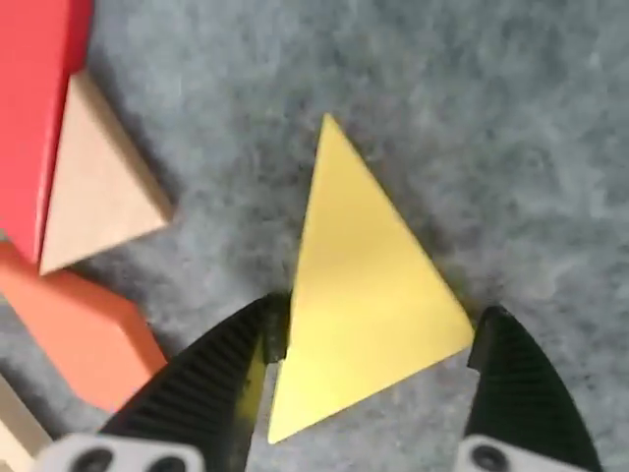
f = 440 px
Tell me the distance between the camera and the tan triangle at 97,187.
95 millimeters
Along the viewing direction, how far away is the yellow triangle at 360,247?
104 millimeters
Figure out the depth difference between the orange parallelogram at 84,333 and the closer red triangle at 34,88
26 millimeters
Pixel 43,294 vs pixel 82,442: how much deeper into the scene is the first?
33 millimeters
Is pixel 515,272 nearer than 300 millimeters to the camera or not?
yes
How far into the scene is pixel 59,297, counting from the camera?
106 millimeters
